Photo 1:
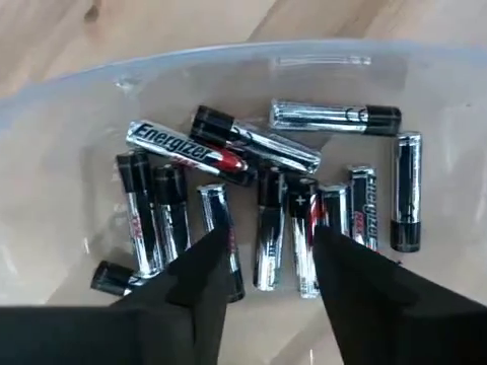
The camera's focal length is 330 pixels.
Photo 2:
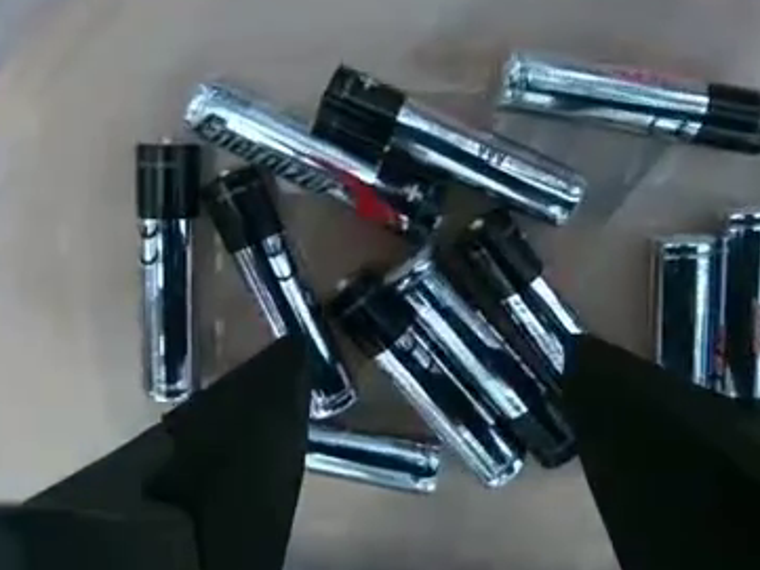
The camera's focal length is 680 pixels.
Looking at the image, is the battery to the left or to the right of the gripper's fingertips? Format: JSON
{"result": "right"}
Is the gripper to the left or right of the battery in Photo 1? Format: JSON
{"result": "left"}
